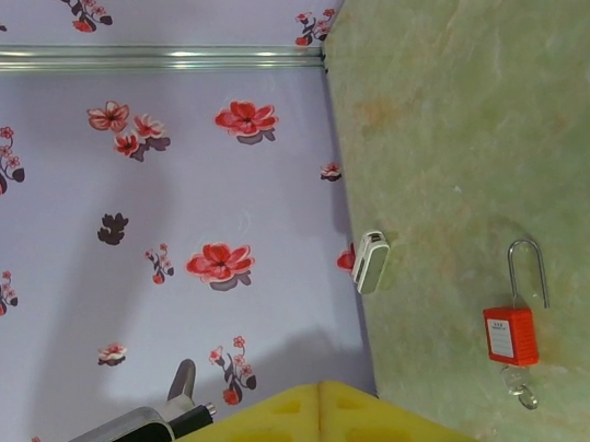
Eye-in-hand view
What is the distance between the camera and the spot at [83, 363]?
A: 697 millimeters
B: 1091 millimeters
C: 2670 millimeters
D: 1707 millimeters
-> A
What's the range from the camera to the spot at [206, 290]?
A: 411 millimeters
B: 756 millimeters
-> B
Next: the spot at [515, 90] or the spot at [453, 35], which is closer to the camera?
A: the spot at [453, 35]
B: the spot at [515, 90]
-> B
